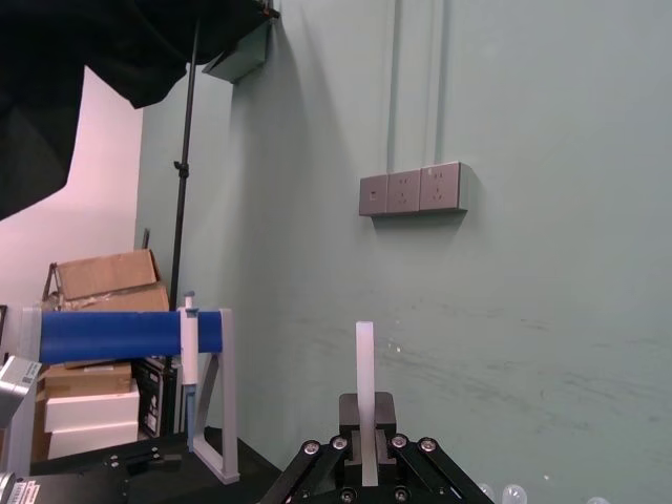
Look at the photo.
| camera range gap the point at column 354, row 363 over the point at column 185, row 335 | 337 mm. |
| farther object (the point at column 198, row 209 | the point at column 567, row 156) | The point at column 198, row 209. |
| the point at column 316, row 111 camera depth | 1144 mm. |
